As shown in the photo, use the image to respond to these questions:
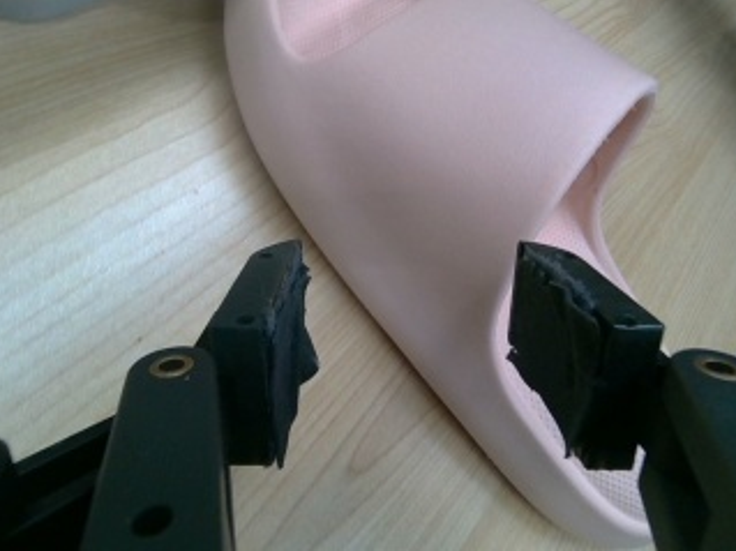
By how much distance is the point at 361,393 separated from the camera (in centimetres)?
16.6

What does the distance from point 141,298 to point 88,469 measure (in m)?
0.084

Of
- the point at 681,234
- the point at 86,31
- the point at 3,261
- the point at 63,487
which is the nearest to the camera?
the point at 63,487

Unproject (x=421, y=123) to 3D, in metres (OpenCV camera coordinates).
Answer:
(0.014, -0.042, 0.138)

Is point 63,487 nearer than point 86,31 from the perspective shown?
Yes

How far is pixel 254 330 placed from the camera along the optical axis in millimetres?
73

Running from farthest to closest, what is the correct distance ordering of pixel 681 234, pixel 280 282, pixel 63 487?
pixel 681 234 → pixel 280 282 → pixel 63 487

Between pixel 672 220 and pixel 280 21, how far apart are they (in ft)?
0.790

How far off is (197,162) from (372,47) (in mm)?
67

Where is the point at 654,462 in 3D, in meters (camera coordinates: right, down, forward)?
(0.043, 0.028, 0.075)

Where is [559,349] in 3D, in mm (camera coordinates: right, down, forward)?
(33, 13, 88)

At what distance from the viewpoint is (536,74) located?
137 millimetres

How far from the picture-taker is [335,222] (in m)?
0.157

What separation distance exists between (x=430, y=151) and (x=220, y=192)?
0.071 meters

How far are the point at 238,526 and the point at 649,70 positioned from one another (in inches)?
13.55

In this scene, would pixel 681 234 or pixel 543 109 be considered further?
pixel 681 234

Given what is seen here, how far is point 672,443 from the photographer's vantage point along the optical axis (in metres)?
0.070

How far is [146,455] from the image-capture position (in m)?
0.056

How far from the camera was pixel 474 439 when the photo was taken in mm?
181

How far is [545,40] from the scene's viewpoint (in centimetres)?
14.4

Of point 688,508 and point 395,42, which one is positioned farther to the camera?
point 395,42

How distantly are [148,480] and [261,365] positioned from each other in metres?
0.025

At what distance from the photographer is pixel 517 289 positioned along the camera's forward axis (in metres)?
0.106
